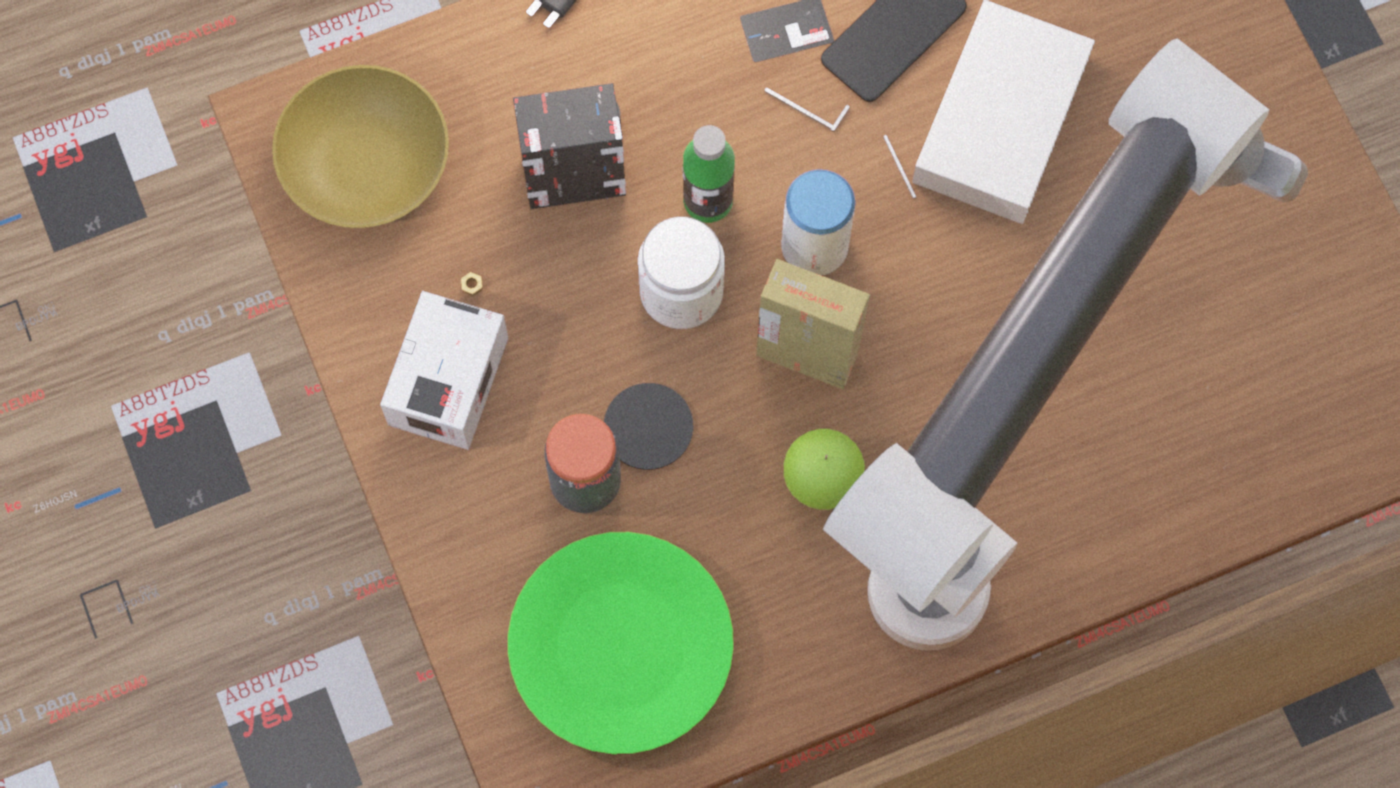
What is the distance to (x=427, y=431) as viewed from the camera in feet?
7.97

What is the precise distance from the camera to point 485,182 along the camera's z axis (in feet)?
8.30

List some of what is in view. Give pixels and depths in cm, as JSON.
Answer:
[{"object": "hex key", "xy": [809, 114], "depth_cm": 255.0}, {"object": "box", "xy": [445, 370], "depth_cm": 240.0}]

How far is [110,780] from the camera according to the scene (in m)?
2.97

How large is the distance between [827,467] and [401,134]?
55.9 centimetres

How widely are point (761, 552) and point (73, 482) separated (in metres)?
1.05

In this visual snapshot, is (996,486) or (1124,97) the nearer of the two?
(1124,97)

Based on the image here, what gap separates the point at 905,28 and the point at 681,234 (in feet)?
1.18

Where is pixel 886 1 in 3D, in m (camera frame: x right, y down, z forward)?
(0.190, -0.400, 2.584)

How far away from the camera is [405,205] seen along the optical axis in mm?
2499

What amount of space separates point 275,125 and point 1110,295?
97.0 cm

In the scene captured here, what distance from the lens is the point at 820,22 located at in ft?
8.48

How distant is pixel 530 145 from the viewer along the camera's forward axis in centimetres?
238.9

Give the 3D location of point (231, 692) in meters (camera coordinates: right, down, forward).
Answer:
(-0.554, 0.353, 2.998)

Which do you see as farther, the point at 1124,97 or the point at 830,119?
the point at 830,119

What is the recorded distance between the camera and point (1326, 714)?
299.6 centimetres

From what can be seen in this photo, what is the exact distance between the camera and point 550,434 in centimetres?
233.3

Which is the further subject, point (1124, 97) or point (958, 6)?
point (958, 6)
